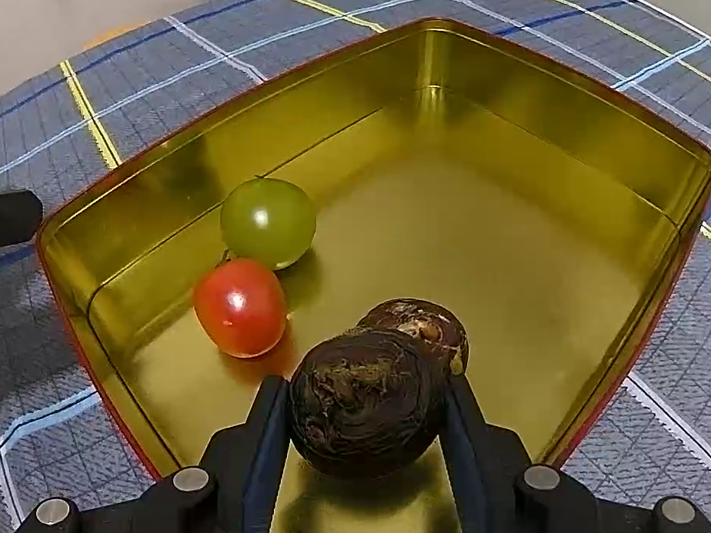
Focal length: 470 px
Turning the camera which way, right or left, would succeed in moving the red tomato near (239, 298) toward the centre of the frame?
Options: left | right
left
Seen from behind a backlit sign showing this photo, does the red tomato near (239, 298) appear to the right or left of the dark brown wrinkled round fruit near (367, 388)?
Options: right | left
right
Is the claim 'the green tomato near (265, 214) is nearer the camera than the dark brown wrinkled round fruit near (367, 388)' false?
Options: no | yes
yes
